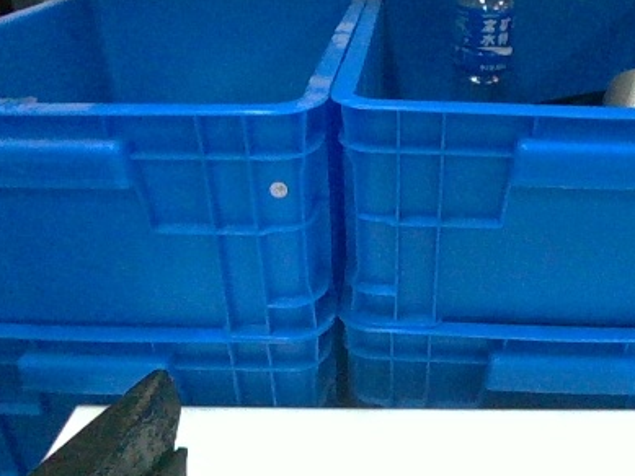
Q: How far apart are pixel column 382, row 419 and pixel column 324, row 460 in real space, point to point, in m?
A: Just about 0.050 metres.
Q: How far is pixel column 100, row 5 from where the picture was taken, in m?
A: 0.732 metres, roughly.
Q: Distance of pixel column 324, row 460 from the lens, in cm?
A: Depth: 41.6 centimetres.
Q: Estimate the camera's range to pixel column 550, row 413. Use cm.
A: Looks like 43.2 centimetres.
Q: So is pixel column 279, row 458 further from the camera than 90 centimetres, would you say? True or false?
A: false
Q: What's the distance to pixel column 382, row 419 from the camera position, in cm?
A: About 44.2 centimetres.
